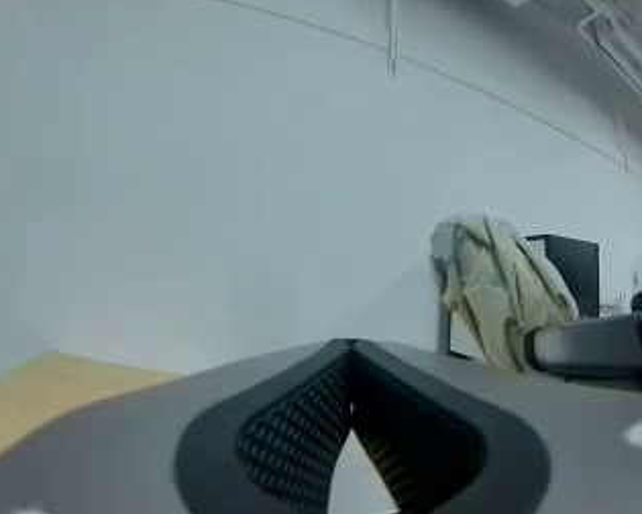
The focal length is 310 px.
- measured depth of the spot at pixel (241, 62): 39 inches
- farther object (the spot at pixel (524, 15) | the spot at pixel (449, 284)): The spot at pixel (524, 15)
- the spot at pixel (288, 135) depth: 41 inches
- farthest of the spot at pixel (577, 196) and the spot at pixel (567, 347): The spot at pixel (577, 196)
- Euclidean distance the spot at pixel (449, 284) to the spot at pixel (524, 15): 107 inches
- real distance the spot at pixel (257, 260) to the spot at pixel (288, 135): 18 inches
- the spot at pixel (567, 347) / the spot at pixel (577, 196) distance: 83 inches
- sensor-to-spot at pixel (257, 260) distance: 39 inches
